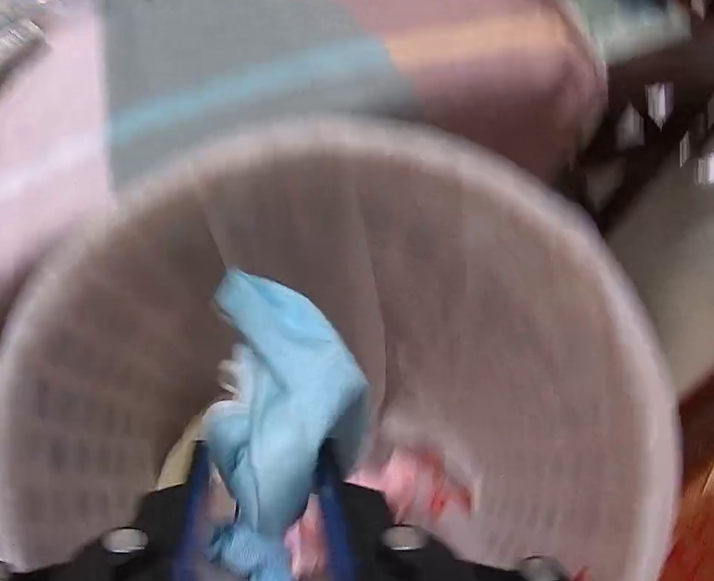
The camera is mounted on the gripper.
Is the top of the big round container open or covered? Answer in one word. Open
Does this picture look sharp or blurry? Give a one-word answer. Blurry
The spot at column 288, row 377 is how far from the camera, in inches? Answer in JSON. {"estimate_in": 4.6}
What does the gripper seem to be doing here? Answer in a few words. Moving a light blue item at a bin
